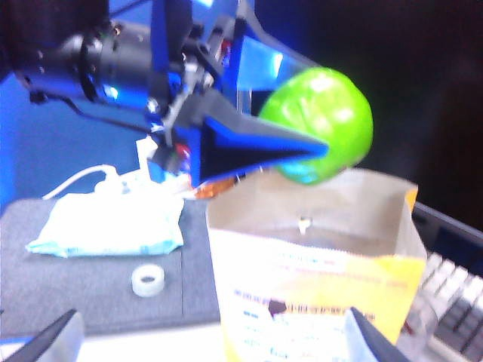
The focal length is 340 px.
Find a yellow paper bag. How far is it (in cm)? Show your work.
Pixel: (317, 250)
Opposite edges: (213, 270), (426, 262)
Size in the image = √((426 − 213)² + (270 − 262)²) = 213 px
True size ≈ 15.8 cm
Depth = focal length × true size ÷ size in the image = 340 × 15.8 ÷ 213 = 25.2 cm
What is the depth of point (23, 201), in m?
0.671
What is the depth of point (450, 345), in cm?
43.8
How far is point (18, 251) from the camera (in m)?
0.565
